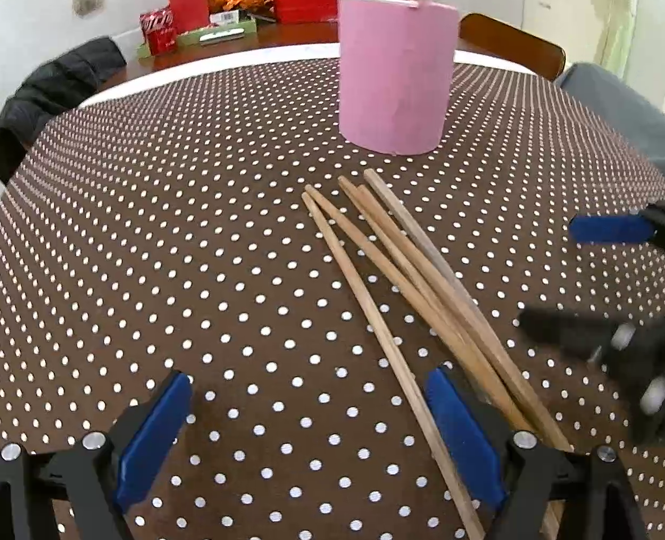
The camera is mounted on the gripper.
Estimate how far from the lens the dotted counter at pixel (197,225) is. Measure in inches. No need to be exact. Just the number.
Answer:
7
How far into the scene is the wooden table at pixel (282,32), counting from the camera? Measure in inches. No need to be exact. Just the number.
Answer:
22
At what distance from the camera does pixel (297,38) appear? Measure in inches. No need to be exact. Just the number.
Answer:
20
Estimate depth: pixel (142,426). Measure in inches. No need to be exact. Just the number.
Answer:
3
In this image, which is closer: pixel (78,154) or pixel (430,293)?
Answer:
pixel (430,293)
